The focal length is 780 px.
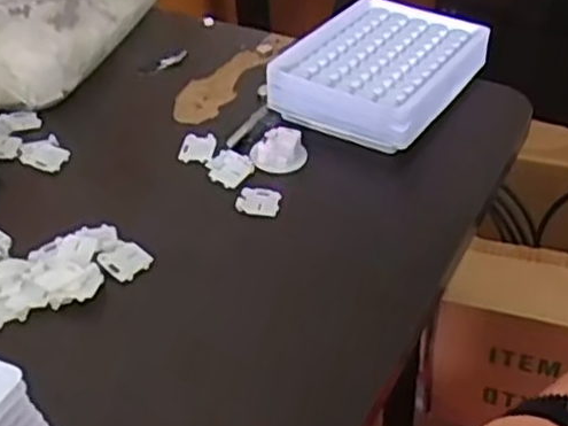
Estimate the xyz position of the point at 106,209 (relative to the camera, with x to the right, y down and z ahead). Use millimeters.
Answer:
(-96, -2, 434)

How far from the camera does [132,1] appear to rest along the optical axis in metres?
0.62

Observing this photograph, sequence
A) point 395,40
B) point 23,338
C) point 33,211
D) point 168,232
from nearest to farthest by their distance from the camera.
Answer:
point 23,338 < point 168,232 < point 33,211 < point 395,40

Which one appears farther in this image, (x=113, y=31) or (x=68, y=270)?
(x=113, y=31)

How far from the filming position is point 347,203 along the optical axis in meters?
0.45

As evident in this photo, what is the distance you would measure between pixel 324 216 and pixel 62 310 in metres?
0.14

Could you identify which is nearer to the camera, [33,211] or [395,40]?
[33,211]

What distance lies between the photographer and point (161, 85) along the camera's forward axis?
54.1cm

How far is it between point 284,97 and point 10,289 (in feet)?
0.64

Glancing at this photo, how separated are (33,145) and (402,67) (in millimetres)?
230

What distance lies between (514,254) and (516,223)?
0.04m

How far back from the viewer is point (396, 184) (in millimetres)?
464

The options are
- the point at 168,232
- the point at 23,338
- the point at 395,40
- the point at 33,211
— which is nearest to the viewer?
the point at 23,338

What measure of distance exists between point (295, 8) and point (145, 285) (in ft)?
3.16

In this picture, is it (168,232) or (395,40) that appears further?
(395,40)

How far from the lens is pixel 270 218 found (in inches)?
16.83

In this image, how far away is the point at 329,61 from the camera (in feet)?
1.62

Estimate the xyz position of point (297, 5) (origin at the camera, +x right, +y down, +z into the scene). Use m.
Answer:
(0.023, -0.340, 1.270)

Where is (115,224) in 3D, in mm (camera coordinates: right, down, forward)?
(-89, 6, 424)

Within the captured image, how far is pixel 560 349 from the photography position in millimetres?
581

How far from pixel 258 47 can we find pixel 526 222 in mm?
290

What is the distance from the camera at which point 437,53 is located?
1.641 ft

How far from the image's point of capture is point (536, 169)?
69.3 cm
